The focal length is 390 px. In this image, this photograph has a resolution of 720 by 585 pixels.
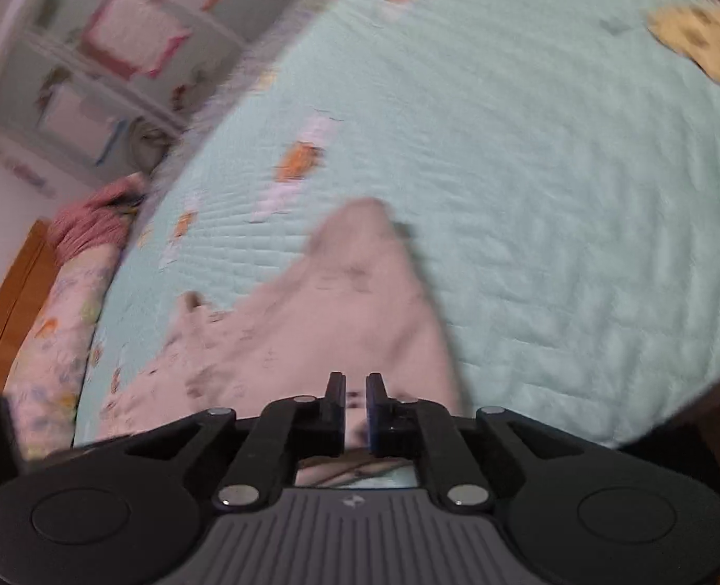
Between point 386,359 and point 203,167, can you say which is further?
point 203,167

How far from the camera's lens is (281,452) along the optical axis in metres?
0.07

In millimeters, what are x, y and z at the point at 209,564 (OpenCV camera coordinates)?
(-20, 37, 40)

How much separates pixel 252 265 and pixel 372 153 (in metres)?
0.16

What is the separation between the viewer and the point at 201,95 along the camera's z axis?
213.0 centimetres

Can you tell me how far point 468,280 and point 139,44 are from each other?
2616 mm

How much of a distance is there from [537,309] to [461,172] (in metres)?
0.10

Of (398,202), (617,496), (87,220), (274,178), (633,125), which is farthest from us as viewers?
(87,220)

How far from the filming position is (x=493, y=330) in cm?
16.3

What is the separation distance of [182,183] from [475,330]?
0.92 metres

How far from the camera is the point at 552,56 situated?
0.19 m

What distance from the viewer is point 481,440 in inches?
3.18

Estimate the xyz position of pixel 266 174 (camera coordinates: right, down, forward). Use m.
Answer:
(-0.114, -0.144, 0.450)

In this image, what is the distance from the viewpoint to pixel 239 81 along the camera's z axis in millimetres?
1052

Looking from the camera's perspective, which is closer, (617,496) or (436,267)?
(617,496)

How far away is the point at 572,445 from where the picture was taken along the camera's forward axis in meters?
0.07

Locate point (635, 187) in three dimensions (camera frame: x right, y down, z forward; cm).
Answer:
(12.0, -4.5, 13.3)

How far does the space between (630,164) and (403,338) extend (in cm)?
13.5

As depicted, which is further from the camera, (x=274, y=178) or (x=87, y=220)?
(x=87, y=220)

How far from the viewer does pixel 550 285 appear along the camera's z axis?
15.0 cm

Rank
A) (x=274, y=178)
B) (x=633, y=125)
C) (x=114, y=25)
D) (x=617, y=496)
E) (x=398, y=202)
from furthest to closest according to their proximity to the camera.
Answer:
(x=114, y=25), (x=274, y=178), (x=398, y=202), (x=633, y=125), (x=617, y=496)

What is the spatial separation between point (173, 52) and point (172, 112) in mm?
424

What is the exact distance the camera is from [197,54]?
192.3 centimetres
